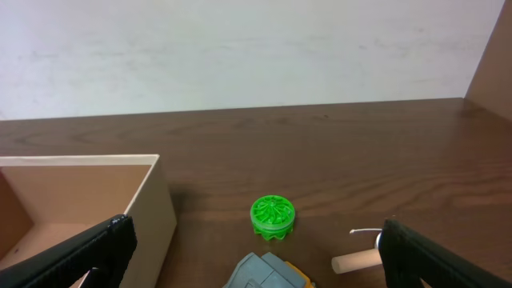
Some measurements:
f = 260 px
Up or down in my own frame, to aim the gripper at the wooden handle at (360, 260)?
Down

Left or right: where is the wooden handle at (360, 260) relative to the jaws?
Right

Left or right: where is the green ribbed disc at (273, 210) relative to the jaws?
Right

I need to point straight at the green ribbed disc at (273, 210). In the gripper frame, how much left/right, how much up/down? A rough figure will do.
Right by 2 centimetres, down by 12 centimetres

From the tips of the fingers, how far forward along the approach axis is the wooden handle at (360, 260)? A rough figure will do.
Roughly 11 centimetres

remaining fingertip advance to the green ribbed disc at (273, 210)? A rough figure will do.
Roughly 17 centimetres

